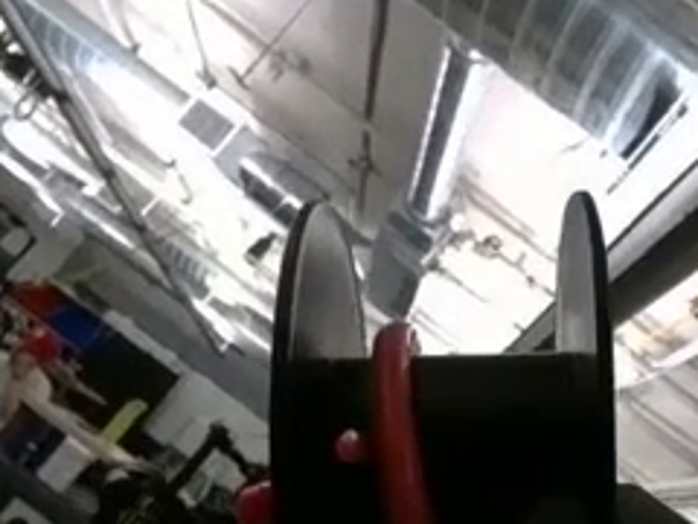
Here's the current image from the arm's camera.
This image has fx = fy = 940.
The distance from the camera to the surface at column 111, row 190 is 593 centimetres.
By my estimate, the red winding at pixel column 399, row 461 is 11 centimetres from the camera.
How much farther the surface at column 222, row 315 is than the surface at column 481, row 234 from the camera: 100 centimetres.
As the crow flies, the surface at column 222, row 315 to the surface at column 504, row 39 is 339 centimetres.
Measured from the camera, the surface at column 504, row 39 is 280 centimetres away.
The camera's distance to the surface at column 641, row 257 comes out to 258 centimetres.
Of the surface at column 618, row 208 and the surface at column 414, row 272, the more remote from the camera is the surface at column 414, row 272.
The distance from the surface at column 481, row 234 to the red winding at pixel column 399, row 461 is 476 centimetres.
